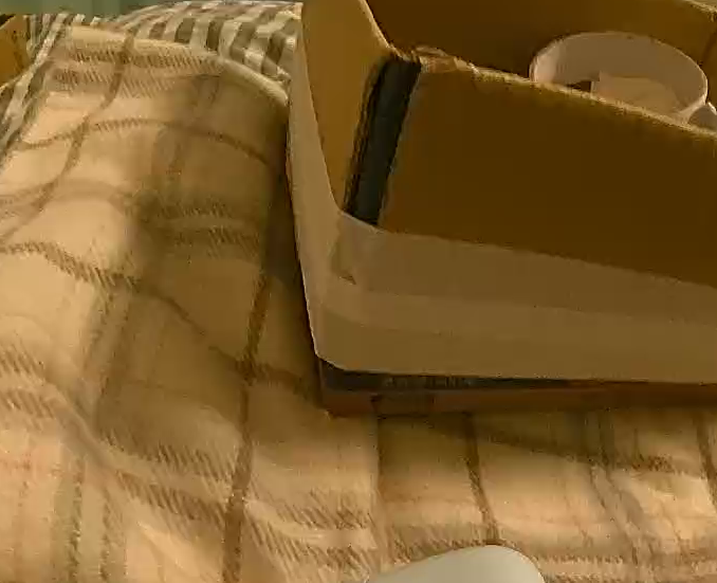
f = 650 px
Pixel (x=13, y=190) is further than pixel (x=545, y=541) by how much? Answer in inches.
2.0
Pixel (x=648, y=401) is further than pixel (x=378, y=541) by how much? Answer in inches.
2.0
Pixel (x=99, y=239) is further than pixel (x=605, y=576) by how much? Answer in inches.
1.3
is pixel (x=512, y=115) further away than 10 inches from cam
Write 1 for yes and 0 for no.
0
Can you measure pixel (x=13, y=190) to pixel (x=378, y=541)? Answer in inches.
7.4
